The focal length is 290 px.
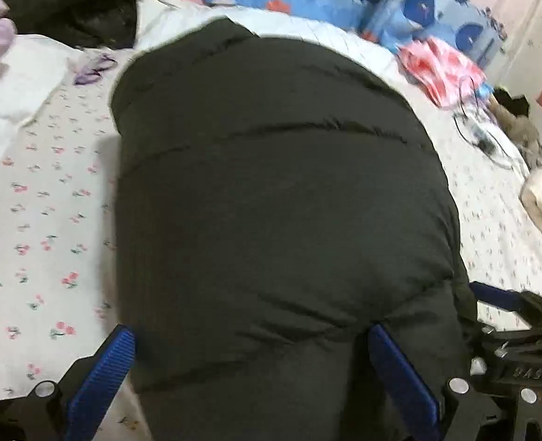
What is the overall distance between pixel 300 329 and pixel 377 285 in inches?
1.56

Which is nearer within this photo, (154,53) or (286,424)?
(286,424)

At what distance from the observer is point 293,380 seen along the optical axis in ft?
0.292

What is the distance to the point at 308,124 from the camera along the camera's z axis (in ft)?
0.538

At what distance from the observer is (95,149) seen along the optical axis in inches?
11.80

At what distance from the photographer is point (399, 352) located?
83mm

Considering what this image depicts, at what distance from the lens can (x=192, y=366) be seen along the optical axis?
0.300 feet

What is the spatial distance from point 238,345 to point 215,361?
0.010 meters

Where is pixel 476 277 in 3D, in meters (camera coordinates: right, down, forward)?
(0.294, 0.071, 0.325)

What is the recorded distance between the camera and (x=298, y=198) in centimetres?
12.6

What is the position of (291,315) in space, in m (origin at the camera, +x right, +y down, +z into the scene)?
(0.008, 0.034, 0.100)

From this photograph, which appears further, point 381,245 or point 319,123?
point 319,123

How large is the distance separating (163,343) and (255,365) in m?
0.037

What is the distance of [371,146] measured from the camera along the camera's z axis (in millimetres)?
161

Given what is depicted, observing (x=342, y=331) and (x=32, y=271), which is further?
(x=32, y=271)

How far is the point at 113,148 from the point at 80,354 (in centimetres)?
24.9

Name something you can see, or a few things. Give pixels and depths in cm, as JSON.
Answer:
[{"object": "pink cloth", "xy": [442, 70], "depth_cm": 77.4}, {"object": "cherry-print bedsheet", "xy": [31, 234], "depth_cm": 19.5}, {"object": "black puffer jacket", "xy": [274, 224], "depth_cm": 11.7}]

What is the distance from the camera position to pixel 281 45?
0.204 meters
